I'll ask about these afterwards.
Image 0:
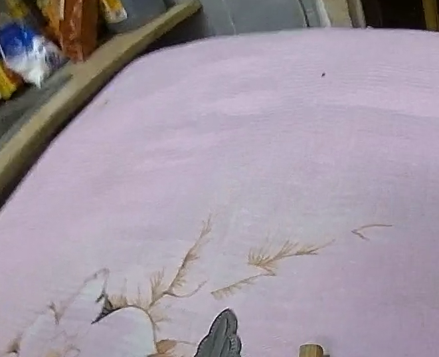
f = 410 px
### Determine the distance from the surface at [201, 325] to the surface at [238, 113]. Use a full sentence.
In the real scene, the surface at [201, 325] and the surface at [238, 113] are separated by 13.8 centimetres, point to point.

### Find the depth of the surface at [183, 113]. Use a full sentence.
As far as I can tell, the surface at [183, 113] is 27.9 centimetres from the camera.

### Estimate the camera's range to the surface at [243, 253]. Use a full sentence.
The camera is separated from the surface at [243, 253] by 16.5 centimetres.

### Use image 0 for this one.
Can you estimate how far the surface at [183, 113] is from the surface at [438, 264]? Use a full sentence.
The distance of the surface at [438, 264] from the surface at [183, 113] is about 19.9 centimetres.

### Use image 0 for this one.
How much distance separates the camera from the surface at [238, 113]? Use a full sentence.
Measured from the camera, the surface at [238, 113] is 24.8 centimetres away.

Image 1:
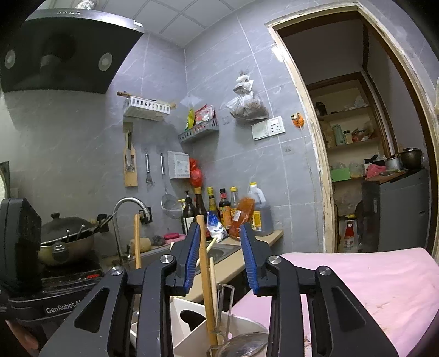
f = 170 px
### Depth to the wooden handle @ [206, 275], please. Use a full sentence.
The distance between the lens and the wooden handle @ [206, 275] is 14.4 centimetres.

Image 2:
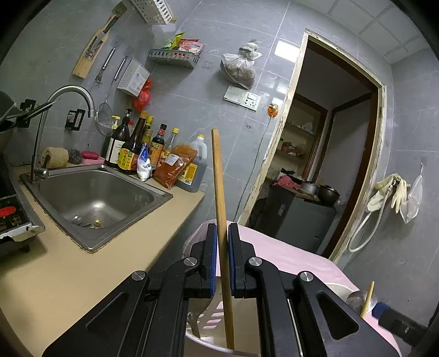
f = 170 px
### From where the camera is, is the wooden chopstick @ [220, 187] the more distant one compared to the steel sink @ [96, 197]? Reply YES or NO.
NO.

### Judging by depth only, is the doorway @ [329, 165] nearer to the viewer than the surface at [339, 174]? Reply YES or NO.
NO.

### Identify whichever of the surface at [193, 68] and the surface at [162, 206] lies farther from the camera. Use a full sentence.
Of the surface at [193, 68] and the surface at [162, 206], the more distant from the viewpoint is the surface at [193, 68].

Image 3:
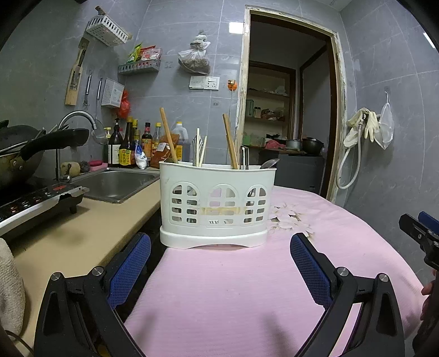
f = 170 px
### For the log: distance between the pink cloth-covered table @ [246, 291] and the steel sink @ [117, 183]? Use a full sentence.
The pink cloth-covered table @ [246, 291] and the steel sink @ [117, 183] are 77.9 centimetres apart.

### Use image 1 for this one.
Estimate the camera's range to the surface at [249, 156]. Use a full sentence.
In camera coordinates, the surface at [249, 156] has a depth of 85.2 centimetres.

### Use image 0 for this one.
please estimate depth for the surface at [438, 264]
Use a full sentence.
Seen from the camera, the surface at [438, 264] lies at a depth of 12.3 centimetres.

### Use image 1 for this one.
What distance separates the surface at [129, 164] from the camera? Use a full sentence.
The distance from the camera to the surface at [129, 164] is 75.4 centimetres.

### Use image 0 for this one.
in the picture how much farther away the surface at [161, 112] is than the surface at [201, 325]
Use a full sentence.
Relative to the surface at [201, 325], the surface at [161, 112] is further back by 14.8 centimetres.

